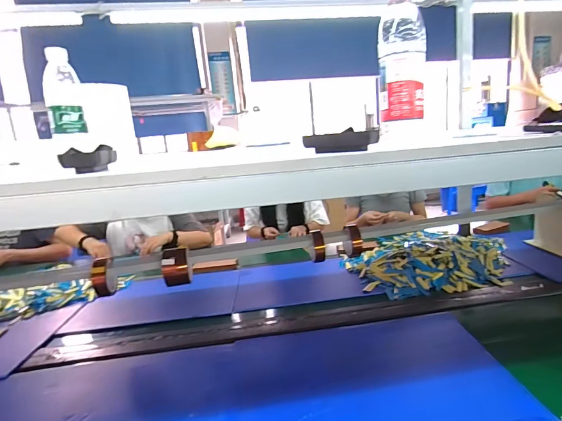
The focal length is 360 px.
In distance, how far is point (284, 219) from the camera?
1.92 meters

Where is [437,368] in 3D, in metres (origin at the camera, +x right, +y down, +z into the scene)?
(0.328, 0.330, 0.717)

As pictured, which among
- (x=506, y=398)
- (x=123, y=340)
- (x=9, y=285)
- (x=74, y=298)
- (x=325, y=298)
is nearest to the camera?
(x=506, y=398)

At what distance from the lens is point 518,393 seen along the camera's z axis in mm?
621

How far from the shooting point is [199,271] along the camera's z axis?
1383mm

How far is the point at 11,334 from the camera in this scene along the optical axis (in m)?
1.08

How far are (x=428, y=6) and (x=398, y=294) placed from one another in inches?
45.67

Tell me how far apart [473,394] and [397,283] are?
0.50m

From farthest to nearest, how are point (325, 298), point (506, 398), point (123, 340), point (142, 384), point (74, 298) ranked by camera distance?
point (74, 298) → point (325, 298) → point (123, 340) → point (142, 384) → point (506, 398)

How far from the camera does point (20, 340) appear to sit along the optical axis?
1049mm

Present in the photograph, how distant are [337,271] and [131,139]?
817 millimetres

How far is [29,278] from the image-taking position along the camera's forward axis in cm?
155.9

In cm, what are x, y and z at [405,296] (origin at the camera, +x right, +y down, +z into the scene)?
(38.5, 26.5, 106.2)

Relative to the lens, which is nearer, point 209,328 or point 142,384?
point 142,384

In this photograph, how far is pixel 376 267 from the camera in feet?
4.12

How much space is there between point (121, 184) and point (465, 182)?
17.20 inches

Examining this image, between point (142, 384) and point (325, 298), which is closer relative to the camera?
point (142, 384)

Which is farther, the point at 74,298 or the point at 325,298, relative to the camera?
the point at 74,298

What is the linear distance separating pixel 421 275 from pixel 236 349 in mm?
636

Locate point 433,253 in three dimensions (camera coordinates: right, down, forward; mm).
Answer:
(538, 151, 1204)

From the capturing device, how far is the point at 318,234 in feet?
3.56

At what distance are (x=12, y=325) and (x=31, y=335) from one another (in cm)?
12.0

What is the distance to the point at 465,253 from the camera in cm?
123.5
